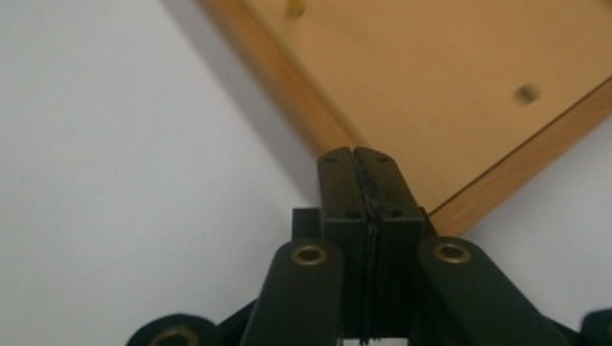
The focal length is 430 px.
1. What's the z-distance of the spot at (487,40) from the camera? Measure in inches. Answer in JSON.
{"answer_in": 5.5}
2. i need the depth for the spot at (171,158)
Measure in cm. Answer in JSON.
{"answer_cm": 14.6}
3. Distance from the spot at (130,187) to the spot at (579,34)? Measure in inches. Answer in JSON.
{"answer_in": 6.2}
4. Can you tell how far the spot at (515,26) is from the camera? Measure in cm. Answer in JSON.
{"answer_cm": 14.3}
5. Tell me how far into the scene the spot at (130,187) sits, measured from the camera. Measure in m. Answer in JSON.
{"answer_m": 0.142}
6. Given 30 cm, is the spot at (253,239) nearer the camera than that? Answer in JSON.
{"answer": true}
